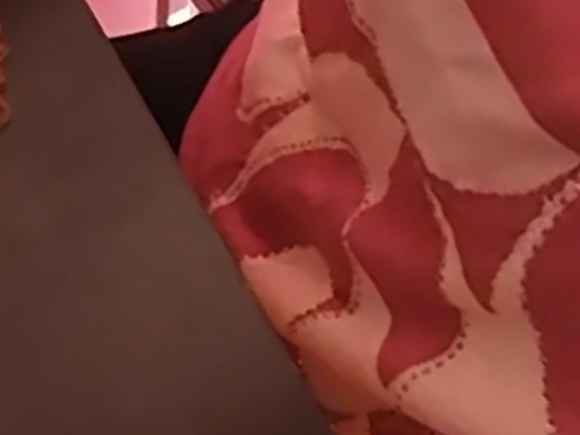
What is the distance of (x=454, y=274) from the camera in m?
0.24

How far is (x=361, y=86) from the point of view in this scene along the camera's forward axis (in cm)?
27.3

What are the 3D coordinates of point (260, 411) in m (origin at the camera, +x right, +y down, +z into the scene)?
(-0.013, 0.080, 0.409)

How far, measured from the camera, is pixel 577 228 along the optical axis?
0.661 feet

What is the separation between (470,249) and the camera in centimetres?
23.3

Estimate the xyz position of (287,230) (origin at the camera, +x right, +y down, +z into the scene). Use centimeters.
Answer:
(-0.1, 0.4, 32.8)

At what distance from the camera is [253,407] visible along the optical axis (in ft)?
1.34

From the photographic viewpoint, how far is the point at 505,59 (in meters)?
0.20

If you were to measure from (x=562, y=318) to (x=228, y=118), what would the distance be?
212 mm

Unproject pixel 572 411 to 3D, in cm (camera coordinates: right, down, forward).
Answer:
(5.7, 4.0, 21.2)

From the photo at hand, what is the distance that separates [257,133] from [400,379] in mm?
135

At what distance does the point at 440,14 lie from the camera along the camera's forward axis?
0.723ft

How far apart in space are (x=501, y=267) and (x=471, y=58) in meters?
0.05

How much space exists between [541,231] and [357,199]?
90mm

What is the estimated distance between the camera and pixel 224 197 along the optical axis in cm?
36.9

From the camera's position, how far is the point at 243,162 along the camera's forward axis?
36.5cm
